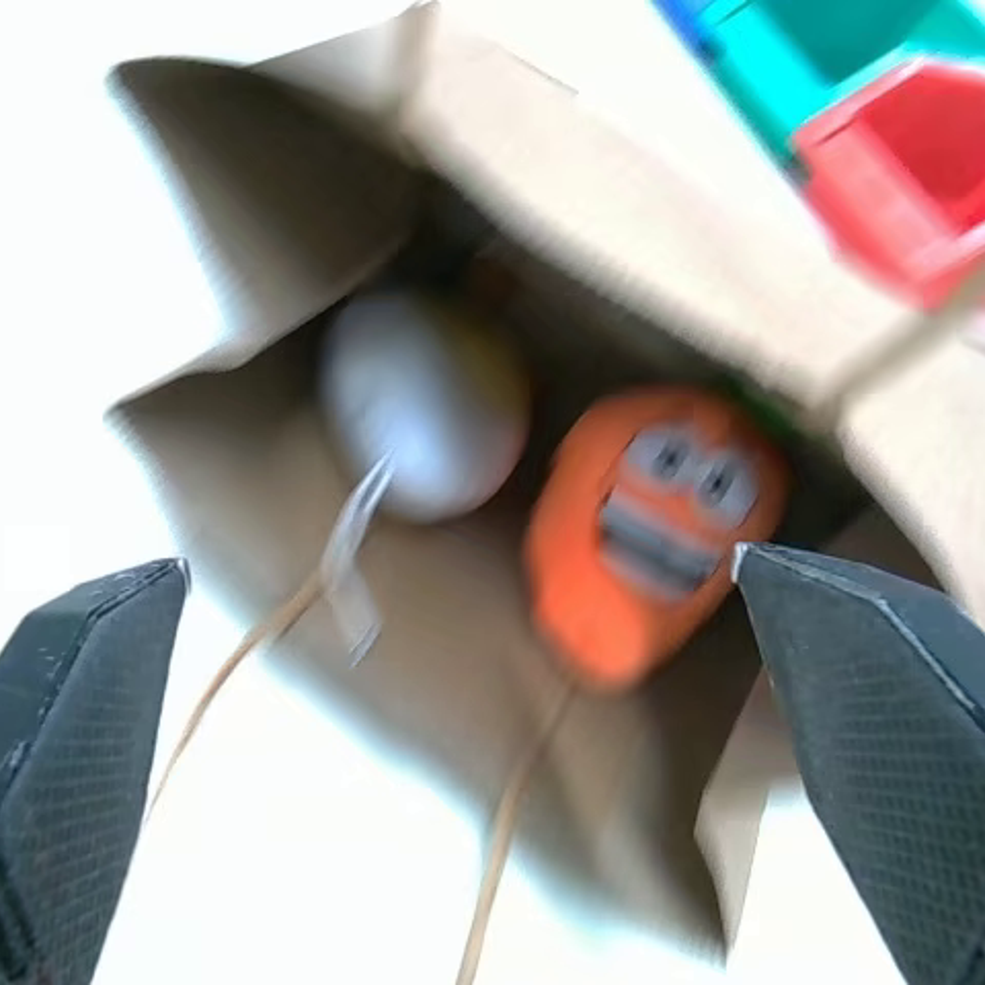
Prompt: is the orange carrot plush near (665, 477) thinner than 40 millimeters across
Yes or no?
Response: no

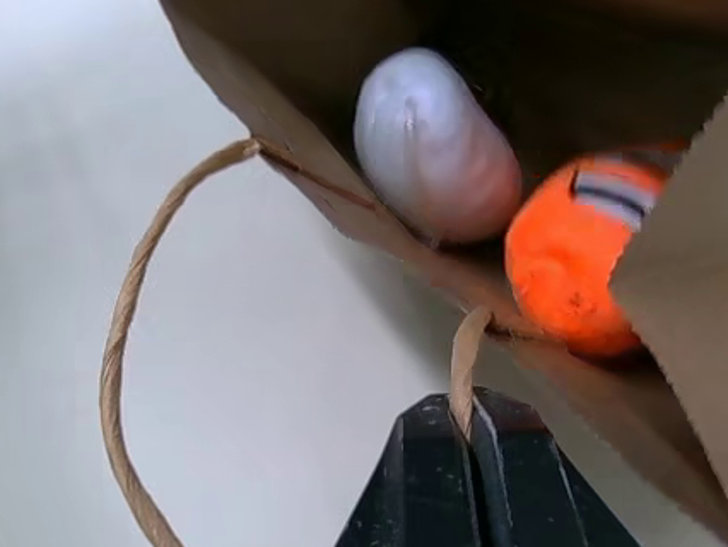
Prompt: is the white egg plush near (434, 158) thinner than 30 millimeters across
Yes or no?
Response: no

